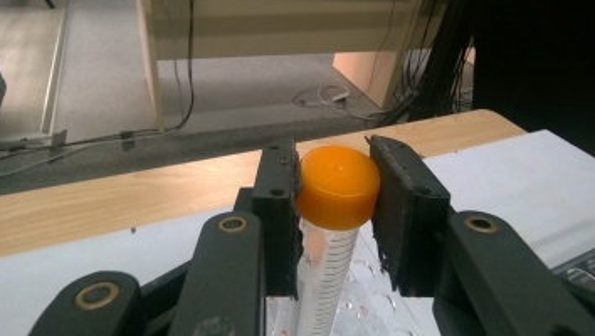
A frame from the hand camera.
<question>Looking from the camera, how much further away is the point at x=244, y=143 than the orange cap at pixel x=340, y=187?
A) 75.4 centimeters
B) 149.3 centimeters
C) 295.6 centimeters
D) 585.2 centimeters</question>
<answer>B</answer>
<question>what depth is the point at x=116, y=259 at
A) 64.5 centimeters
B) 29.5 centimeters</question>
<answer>B</answer>
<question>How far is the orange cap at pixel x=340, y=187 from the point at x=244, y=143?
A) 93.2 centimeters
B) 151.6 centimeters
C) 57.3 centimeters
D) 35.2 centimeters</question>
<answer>B</answer>
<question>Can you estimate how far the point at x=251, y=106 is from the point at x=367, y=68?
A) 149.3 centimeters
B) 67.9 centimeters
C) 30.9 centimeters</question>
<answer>B</answer>
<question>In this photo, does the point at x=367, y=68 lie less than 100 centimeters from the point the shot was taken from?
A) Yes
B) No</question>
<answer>B</answer>
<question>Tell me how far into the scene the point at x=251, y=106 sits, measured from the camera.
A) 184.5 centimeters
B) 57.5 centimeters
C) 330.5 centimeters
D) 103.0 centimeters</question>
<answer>A</answer>
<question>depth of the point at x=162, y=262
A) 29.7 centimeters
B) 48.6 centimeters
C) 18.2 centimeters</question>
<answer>A</answer>
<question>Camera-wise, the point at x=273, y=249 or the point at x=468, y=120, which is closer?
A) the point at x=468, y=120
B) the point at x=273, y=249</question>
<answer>B</answer>
